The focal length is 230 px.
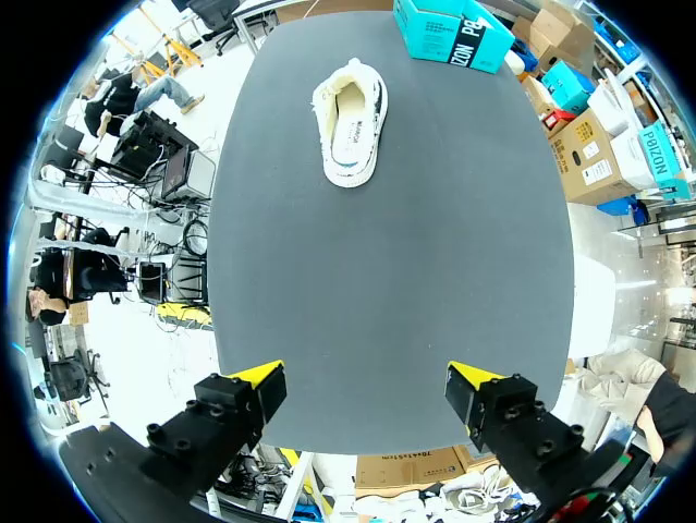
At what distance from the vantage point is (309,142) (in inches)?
13.84

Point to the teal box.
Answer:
(452,32)

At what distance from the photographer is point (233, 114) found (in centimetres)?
37.4

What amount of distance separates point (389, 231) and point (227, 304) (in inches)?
11.34

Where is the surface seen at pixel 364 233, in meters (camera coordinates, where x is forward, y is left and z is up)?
(0.332, -0.024, 0.040)

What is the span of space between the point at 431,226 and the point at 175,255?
1.10 metres

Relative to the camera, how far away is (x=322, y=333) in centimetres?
32.7

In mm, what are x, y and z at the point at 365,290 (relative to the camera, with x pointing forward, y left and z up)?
(326, -25, -41)

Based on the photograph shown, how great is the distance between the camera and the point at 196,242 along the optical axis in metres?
1.06

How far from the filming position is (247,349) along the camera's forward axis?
33.5 centimetres

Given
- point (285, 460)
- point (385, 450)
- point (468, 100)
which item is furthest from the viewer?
point (285, 460)

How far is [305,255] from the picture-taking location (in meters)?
0.34

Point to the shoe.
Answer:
(353,126)

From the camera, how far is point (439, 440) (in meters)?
0.30

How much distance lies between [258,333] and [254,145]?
33.2 centimetres

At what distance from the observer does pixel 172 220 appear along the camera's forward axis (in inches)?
38.39

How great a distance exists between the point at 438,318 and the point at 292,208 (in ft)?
0.91

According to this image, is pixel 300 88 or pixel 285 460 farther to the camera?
pixel 285 460

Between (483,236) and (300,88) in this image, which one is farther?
(300,88)
